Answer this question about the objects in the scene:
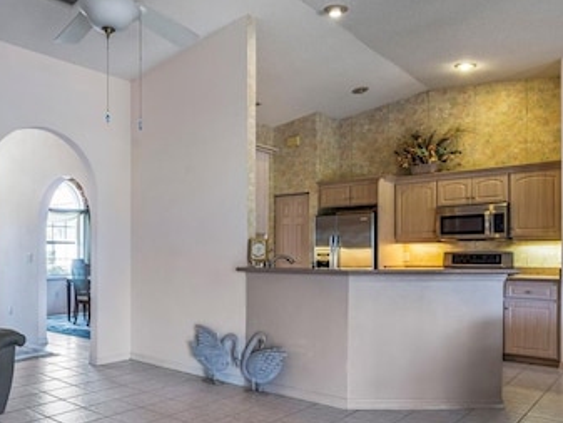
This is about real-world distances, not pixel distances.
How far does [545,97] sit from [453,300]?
144 inches

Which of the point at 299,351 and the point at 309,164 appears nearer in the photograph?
the point at 299,351

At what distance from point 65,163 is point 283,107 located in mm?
3101

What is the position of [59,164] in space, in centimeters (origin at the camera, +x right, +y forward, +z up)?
(-296, 628, 63)

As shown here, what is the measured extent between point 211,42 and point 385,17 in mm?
1660

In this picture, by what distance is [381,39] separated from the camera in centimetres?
557

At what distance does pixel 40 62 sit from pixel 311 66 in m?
3.05

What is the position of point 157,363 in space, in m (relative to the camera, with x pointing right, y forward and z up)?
(-1.37, 5.26, -1.68)

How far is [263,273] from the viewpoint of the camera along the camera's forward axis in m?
4.56

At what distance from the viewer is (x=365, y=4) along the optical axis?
15.7 ft

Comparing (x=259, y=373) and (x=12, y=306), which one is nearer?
(x=259, y=373)

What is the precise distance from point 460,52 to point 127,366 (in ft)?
16.3

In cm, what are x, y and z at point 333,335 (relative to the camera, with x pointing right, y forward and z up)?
(40, 418, -103)

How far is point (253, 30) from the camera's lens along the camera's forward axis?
16.2 ft

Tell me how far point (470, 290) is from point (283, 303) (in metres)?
1.50

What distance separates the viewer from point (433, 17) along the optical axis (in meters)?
5.08

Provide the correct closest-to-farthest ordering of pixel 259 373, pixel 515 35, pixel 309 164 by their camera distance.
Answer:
pixel 259 373 → pixel 515 35 → pixel 309 164

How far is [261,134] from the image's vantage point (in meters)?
7.85

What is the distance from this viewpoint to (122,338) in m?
5.49

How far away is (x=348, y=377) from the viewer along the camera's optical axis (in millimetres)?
4099

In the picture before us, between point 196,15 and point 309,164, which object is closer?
point 196,15

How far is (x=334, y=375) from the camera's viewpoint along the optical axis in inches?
164

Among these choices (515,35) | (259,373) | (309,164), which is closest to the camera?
(259,373)
